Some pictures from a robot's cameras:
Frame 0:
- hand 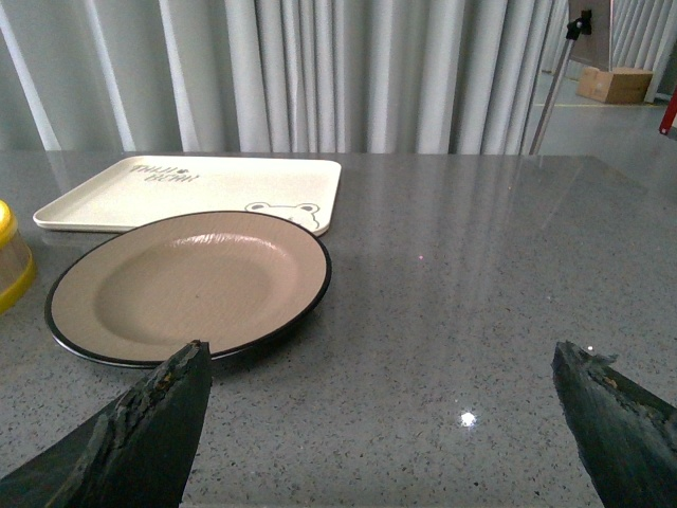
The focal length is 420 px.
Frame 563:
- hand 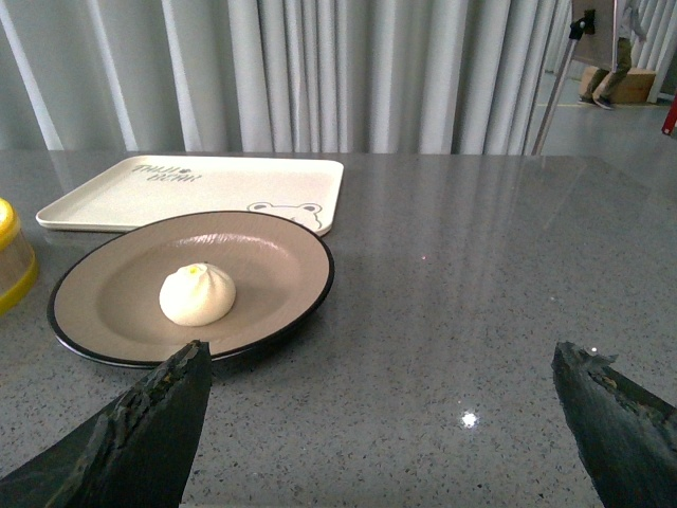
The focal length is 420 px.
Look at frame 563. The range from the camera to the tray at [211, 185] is 64 cm.
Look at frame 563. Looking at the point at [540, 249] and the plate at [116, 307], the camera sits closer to the plate at [116, 307].
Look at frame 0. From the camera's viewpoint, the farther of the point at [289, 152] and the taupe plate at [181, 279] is the point at [289, 152].
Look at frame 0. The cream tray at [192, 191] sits 62 cm from the camera.
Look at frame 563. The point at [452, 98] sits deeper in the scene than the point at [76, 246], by 26 cm.
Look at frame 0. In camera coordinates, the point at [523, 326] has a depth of 36 cm.
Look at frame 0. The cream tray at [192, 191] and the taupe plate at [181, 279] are 27 cm apart.
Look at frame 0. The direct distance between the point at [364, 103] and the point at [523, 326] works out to 55 cm.
